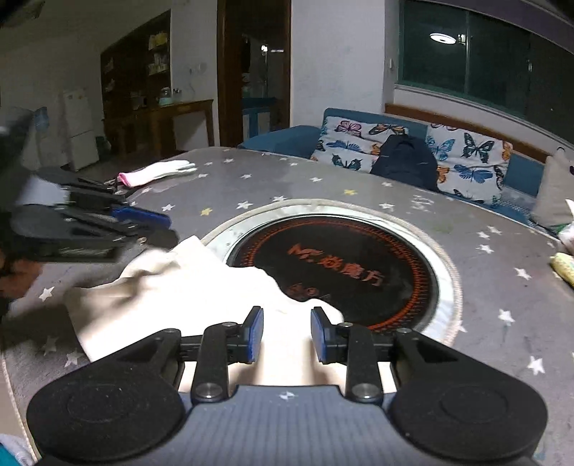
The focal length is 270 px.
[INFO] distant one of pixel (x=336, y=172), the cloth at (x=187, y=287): pixel (x=336, y=172)
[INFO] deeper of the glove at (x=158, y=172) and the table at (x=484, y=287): the glove
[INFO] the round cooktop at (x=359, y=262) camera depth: 1 ft
